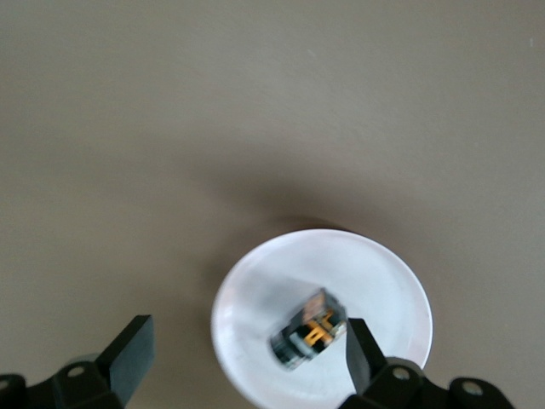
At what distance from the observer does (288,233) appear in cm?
27.5

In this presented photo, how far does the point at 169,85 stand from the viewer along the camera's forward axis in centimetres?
26.8

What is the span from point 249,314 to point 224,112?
0.175 meters

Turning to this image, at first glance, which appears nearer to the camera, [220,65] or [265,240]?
[220,65]

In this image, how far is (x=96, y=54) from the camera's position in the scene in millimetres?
268

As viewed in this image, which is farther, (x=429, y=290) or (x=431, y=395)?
(x=429, y=290)

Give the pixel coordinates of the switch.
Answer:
(311, 338)

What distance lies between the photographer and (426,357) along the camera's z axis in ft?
0.929

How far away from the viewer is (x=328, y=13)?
9.72 inches

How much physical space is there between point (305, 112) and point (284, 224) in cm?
9.4

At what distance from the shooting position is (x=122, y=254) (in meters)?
0.302

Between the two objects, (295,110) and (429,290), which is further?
(429,290)

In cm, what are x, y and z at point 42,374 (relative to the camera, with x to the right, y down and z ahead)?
(-24.0, 17.4, 33.7)

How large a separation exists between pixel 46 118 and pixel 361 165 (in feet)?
0.891

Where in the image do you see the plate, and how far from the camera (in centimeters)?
[375, 277], 27.7 centimeters

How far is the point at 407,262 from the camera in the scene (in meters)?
0.281

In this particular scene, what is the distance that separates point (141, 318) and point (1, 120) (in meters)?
0.262

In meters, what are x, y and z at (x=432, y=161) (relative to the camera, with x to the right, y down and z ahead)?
(0.126, -0.036, 0.263)

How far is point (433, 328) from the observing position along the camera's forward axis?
0.291 metres
